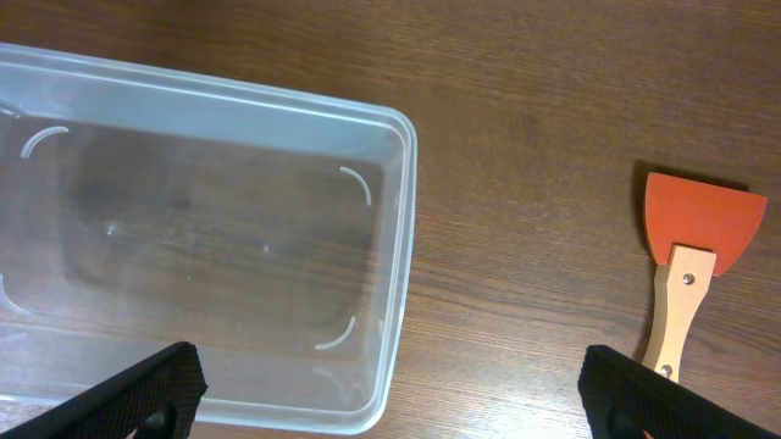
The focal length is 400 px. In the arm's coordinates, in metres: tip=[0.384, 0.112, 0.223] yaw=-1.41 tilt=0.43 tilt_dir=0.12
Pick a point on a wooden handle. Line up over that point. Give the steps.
Wooden handle: at (681, 281)
Going straight down, the gripper lands at: (382, 260)
Error right in the picture ~ 0.239 m
Error up in the picture ~ -0.015 m
Picture right, in the arm's axes = (cos(yaw), sin(yaw)) = (cos(-1.41), sin(-1.41)) = (0.160, -0.987)
Picture up, in the arm's axes = (-sin(yaw), cos(yaw)) = (0.987, 0.160)
Move = error right * picture right + error up * picture up = 0.239 * (0.160, -0.987) + (-0.015) * (0.987, 0.160) = (0.023, -0.238) m
Goal = tip + move = (0.384, 0.112) + (0.023, -0.238) = (0.407, -0.126) m
Distance to move = sqrt(0.023**2 + (-0.238)**2) = 0.239 m
Already lined up (within 0.02 m)? 0.239 >= 0.02, so no
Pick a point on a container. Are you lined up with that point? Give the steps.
Container: at (208, 194)
Going straight down, the gripper lands at: (382, 260)
Error right in the picture ~ -0.144 m
Error up in the picture ~ 0.054 m
Picture right, in the arm's axes = (cos(yaw), sin(yaw)) = (cos(-1.41), sin(-1.41)) = (0.160, -0.987)
Picture up, in the arm's axes = (-sin(yaw), cos(yaw)) = (0.987, 0.160)
Move = error right * picture right + error up * picture up = -0.144 * (0.160, -0.987) + 0.054 * (0.987, 0.160) = (0.030, 0.151) m
Goal = tip + move = (0.384, 0.112) + (0.030, 0.151) = (0.414, 0.263) m
Distance to move = sqrt(0.030**2 + 0.151**2) = 0.154 m
Lined up (within 0.02 m)? 0.154 >= 0.02, so no
